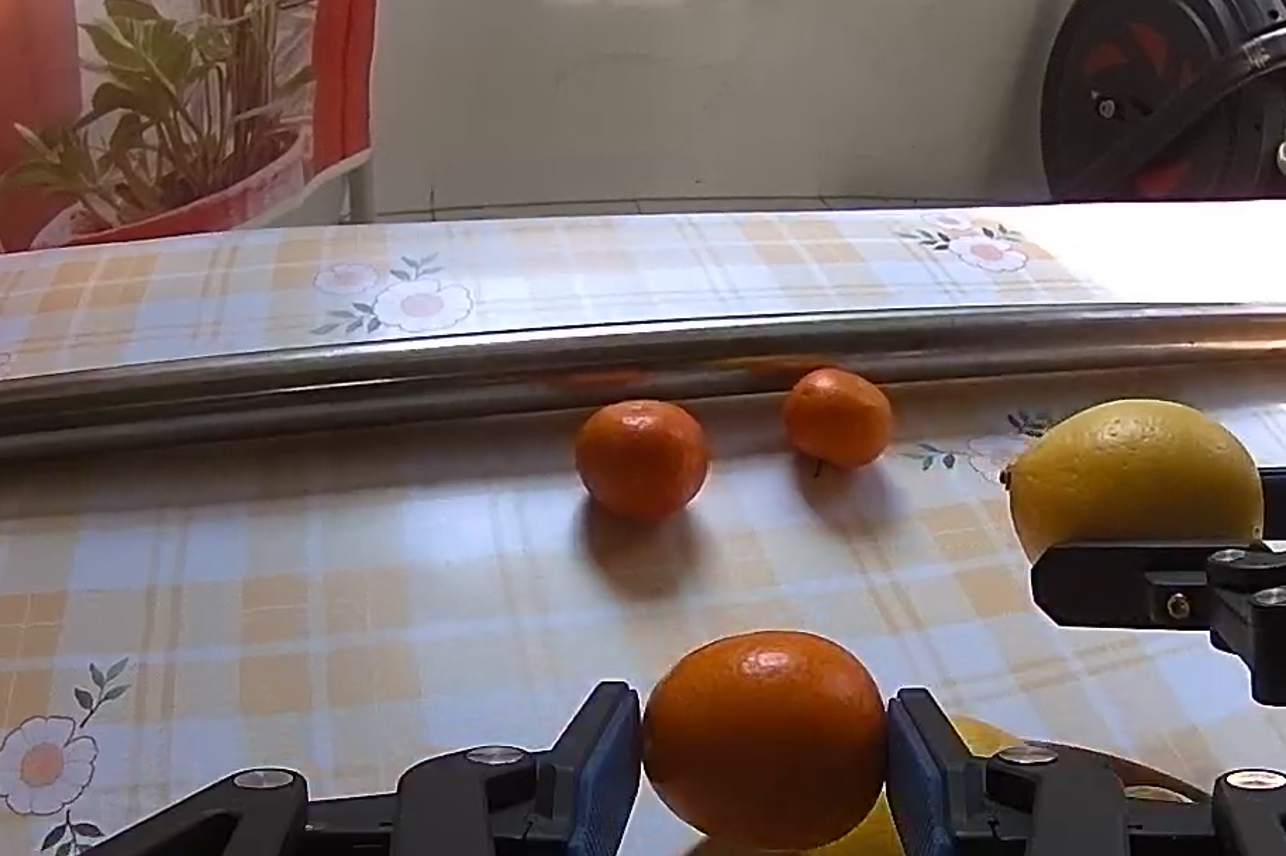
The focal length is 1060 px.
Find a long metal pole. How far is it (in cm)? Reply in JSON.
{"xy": [733, 355], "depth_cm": 35.4}
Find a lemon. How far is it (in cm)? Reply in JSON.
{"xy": [1140, 469], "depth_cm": 22.1}
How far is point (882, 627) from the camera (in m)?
0.300
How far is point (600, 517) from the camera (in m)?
0.317
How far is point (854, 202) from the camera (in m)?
1.641
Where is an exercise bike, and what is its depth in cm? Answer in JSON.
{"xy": [1195, 62], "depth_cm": 117.3}
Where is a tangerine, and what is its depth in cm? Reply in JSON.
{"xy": [764, 737], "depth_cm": 14.1}
